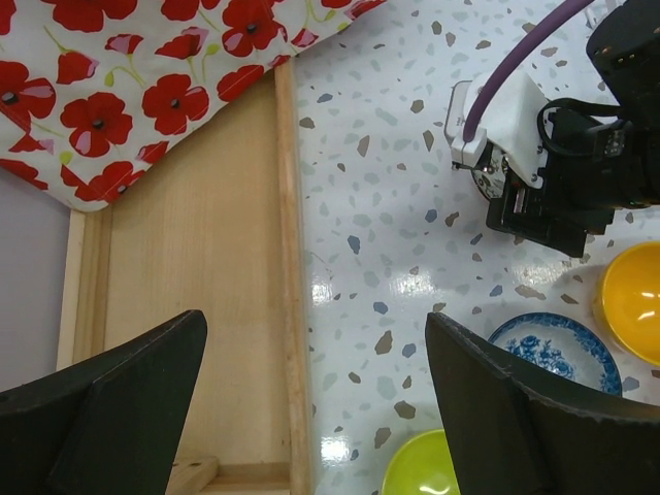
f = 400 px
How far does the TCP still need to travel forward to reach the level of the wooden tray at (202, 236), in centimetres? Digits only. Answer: 22.9
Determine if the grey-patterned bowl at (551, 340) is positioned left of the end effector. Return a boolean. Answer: False
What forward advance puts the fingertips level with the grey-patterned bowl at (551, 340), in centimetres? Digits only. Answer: 10.6
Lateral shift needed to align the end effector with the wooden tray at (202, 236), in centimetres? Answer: left: 13.9
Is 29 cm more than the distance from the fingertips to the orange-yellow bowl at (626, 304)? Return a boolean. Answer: False
